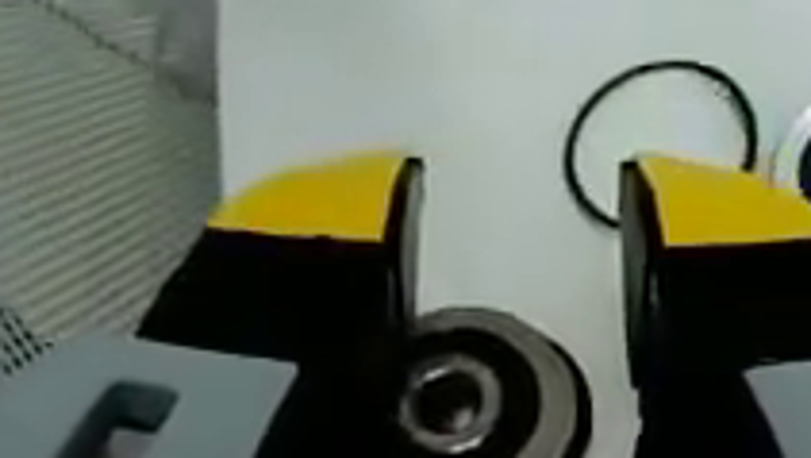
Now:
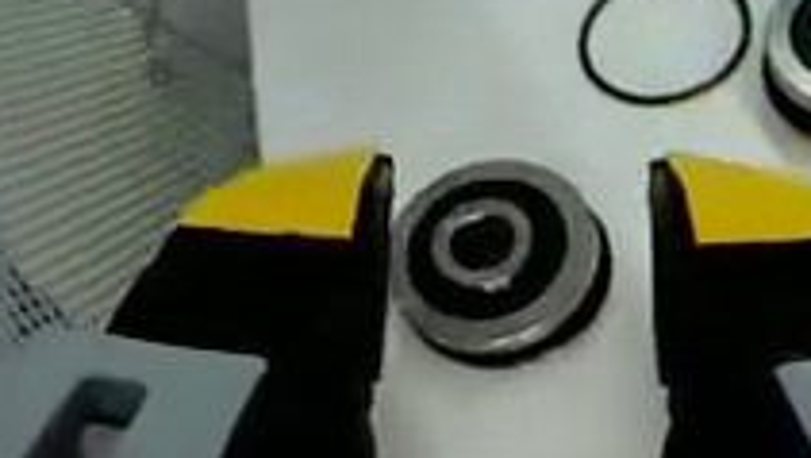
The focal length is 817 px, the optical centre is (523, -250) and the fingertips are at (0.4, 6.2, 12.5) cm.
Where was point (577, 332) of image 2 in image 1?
out of view
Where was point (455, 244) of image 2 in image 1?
[423, 401]
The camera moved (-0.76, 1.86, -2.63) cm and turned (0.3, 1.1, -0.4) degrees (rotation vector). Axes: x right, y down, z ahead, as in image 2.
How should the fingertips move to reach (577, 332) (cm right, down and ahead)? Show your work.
Same point in image 1: out of view, so can't triangulate
Estimated depth ≈ 12.5 cm
Right of the camera ≈ 1.0 cm
Down from the camera ≈ 10.9 cm
Offset = (right, down, depth) - fingertips = (1.0, 10.9, 12.5) - (0.4, 6.2, 12.5) = (0.6, 4.7, 0.0) cm
Between the fingers? no
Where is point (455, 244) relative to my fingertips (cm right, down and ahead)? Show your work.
Same point in image 1: (423, 401)
Lens distortion: too large to triangulate
Estimated depth ≈ 13.4 cm
Right of the camera ≈ -1.3 cm
Down from the camera ≈ 9.3 cm
Offset = (right, down, depth) - fingertips = (-1.3, 9.3, 13.4) - (0.4, 6.2, 12.5) = (-1.7, 3.1, 0.9) cm
Between the fingers? no
